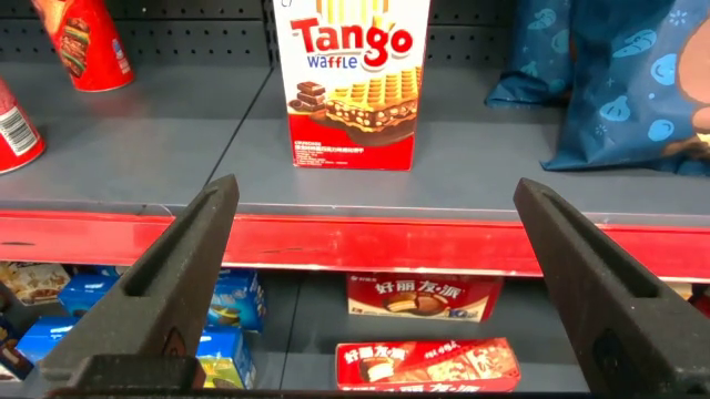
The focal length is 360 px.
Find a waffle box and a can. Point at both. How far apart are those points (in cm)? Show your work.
Waffle box: pixel (351, 40), depth ~ 25.5 cm
Can: pixel (80, 27), depth ~ 40.6 cm
Gap across the image ~ 31.9 cm
Depth gap = 40.6 - 25.5 = 15.1 cm
Total distance = sqrt(gap across the image**2 + depth gap**2) = sqrt(31.9**2 + 15.1**2) = 35.3 cm
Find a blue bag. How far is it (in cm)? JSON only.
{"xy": [536, 77], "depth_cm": 39.1}
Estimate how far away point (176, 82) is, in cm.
46.5
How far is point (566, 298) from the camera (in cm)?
9.5
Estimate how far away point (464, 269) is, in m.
0.280
